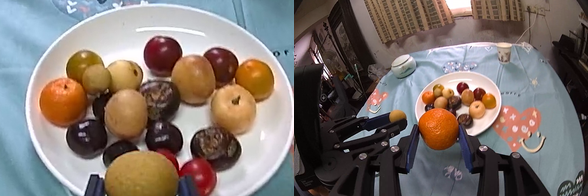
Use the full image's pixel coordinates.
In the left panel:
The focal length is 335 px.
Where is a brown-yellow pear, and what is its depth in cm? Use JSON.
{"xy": [141, 182], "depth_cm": 11.2}
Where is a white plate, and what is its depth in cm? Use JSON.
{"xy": [259, 152], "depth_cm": 28.4}
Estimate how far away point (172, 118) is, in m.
0.315
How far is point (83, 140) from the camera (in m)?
0.275
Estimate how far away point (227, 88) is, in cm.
30.1
